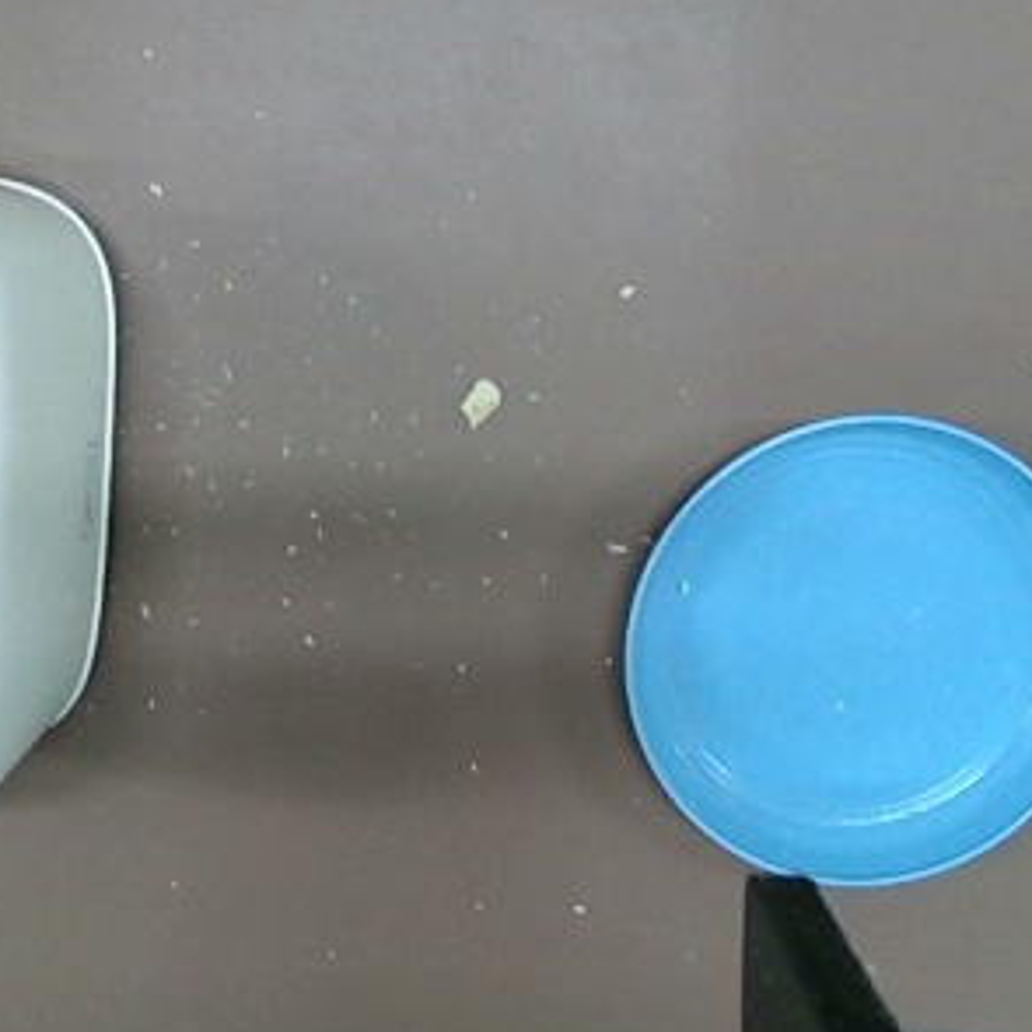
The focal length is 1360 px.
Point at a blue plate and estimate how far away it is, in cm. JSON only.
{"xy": [869, 606], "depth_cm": 56.4}
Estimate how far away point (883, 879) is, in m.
0.562
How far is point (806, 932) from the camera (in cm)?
13.2
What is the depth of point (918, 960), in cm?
58.8
